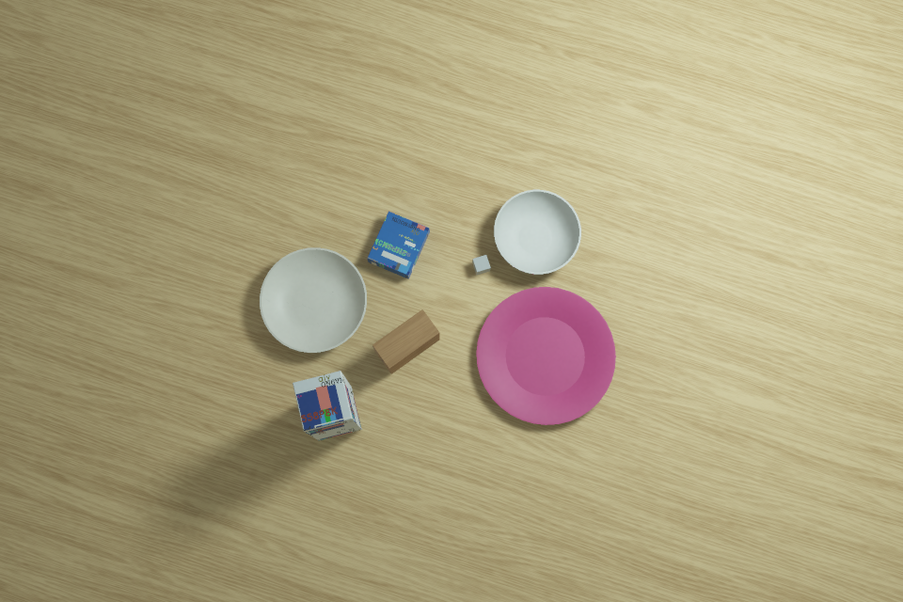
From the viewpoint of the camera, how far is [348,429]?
1579 mm

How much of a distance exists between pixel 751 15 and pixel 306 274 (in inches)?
34.14

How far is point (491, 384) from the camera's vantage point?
1.64 meters

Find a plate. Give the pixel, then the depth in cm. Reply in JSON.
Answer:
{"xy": [546, 356], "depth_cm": 166.2}

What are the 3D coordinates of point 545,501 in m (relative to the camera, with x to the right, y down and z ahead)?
(0.144, 0.309, 1.621)

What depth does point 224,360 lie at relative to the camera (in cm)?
165.7

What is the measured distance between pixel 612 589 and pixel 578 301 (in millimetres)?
444

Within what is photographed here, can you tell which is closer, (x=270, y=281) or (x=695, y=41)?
(x=270, y=281)

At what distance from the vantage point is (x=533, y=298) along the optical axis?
166.9 cm

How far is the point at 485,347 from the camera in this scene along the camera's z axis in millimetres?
1652

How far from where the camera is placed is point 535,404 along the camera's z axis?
164.0 cm

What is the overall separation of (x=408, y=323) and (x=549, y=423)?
26.8cm

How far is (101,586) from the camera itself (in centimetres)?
158.7

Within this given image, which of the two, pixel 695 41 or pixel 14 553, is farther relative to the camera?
pixel 695 41

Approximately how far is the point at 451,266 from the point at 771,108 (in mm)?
597

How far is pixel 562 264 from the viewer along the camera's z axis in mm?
1658

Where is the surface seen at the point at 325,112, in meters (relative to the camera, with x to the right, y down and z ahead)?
(-0.207, -0.312, 1.742)

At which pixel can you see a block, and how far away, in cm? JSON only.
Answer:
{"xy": [406, 341], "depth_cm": 159.8}
